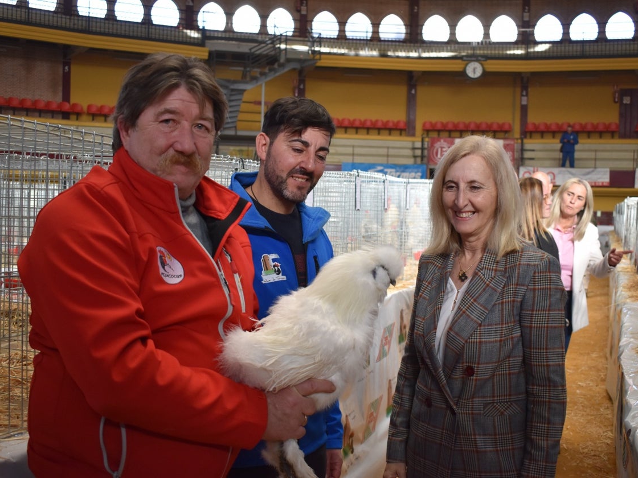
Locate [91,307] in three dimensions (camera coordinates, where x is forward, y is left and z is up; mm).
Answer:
(1054, 425, -128)

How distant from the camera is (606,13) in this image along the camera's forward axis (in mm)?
22207

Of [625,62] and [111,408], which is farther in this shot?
[625,62]

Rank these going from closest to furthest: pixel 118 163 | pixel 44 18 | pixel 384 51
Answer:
1. pixel 118 163
2. pixel 44 18
3. pixel 384 51

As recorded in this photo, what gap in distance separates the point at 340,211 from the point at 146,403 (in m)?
4.56

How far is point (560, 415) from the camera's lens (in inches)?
68.5

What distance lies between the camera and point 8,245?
2930mm

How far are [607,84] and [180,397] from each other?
24.9 metres

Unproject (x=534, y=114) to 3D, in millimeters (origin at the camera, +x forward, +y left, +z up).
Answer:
(22596, -8649, 5028)

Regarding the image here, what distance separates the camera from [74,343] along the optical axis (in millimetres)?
1050

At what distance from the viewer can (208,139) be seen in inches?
54.8

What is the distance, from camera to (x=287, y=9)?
22.6 meters

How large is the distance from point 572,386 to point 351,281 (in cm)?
539

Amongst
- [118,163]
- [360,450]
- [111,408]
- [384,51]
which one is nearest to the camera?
[111,408]

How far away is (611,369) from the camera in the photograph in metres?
5.24

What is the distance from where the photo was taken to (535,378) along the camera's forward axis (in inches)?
70.0

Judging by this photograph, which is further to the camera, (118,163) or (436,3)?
(436,3)

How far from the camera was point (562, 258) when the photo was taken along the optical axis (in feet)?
14.2

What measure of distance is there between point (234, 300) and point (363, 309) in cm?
33

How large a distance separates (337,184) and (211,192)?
4.13 metres

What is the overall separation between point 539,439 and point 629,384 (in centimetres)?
122

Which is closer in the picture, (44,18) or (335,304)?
(335,304)

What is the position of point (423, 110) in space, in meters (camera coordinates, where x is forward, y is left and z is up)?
(22.98, -4.27, 5.25)
